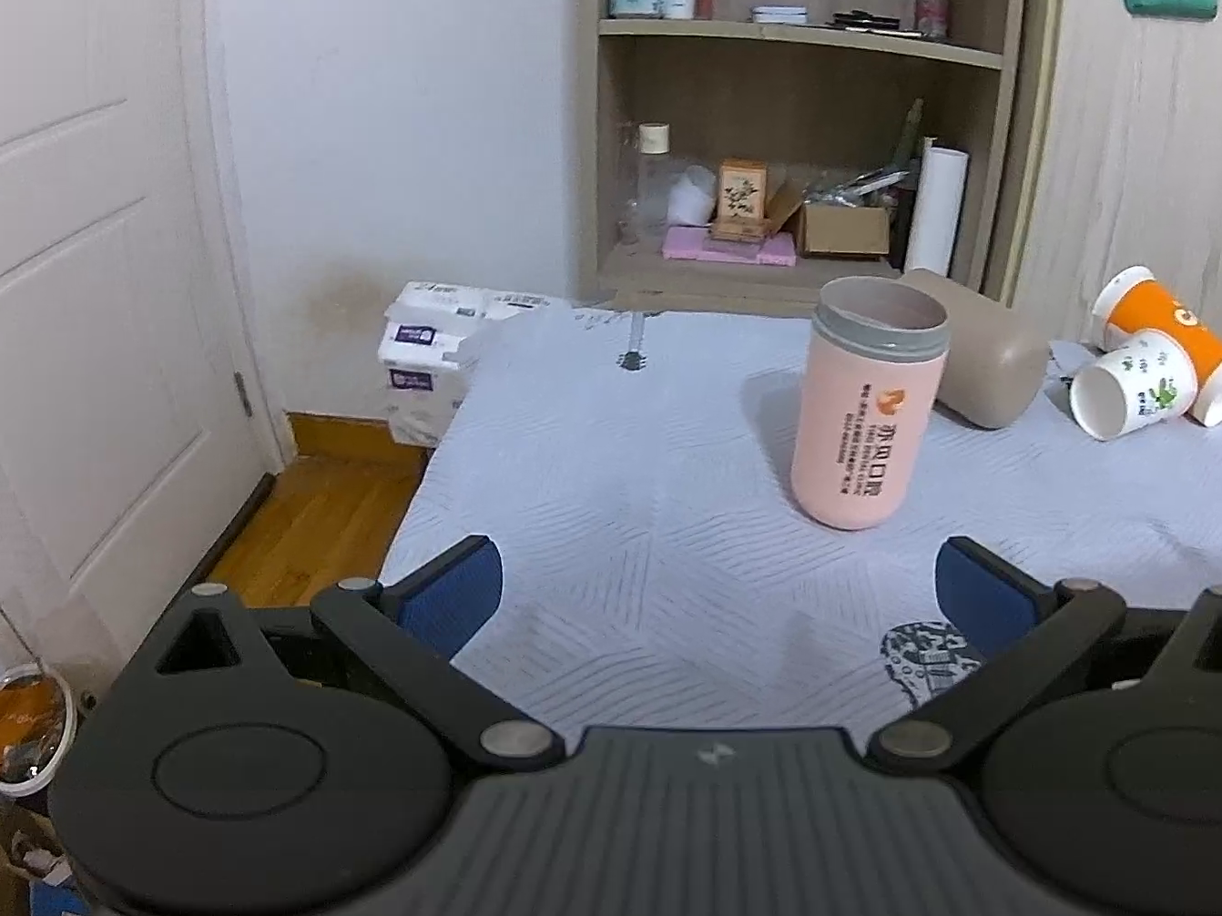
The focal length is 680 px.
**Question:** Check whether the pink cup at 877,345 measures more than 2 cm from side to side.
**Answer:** Yes.

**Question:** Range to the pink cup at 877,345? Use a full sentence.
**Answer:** Relative to the camera, the pink cup at 877,345 sits at a depth of 27.2 cm.

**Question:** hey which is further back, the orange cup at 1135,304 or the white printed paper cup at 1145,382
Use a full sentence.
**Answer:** Of the orange cup at 1135,304 and the white printed paper cup at 1145,382, the one with the larger depth is the orange cup.

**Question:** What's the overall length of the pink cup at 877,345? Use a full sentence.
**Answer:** In real life, the pink cup at 877,345 is about 12.1 cm long.

